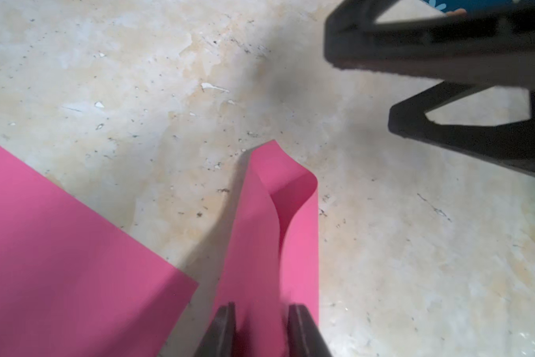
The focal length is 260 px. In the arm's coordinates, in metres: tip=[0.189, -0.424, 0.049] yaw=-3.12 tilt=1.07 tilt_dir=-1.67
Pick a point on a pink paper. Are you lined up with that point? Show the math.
Pink paper: at (42, 305)
Going straight down, the gripper lands at: (265, 317)
Error right in the picture ≈ -0.090 m
Error up in the picture ≈ 0.007 m
Picture right, in the arm's axes = (cos(yaw), sin(yaw)) = (cos(-3.12), sin(-3.12)) = (-1.000, -0.022)
Picture up, in the arm's axes = (-sin(yaw), cos(yaw)) = (0.022, -1.000)
Move = error right × picture right + error up × picture up = -0.090 × (-1.000, -0.022) + 0.007 × (0.022, -1.000) = (0.090, -0.005) m
Target = tip + move = (0.189, -0.424) + (0.090, -0.005) = (0.279, -0.429) m
Distance to move = √(0.090² + (-0.005)²) = 0.090 m
Lined up (within 0.02 m)? 0.090 ≥ 0.02, so no
